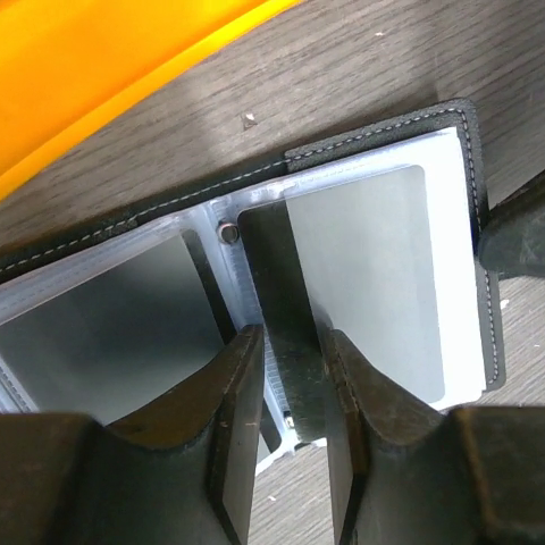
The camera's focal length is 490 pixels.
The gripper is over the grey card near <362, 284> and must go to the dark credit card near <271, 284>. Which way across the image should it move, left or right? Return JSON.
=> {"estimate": "left"}
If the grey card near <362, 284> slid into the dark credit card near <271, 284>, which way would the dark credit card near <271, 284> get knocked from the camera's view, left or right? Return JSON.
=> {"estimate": "left"}
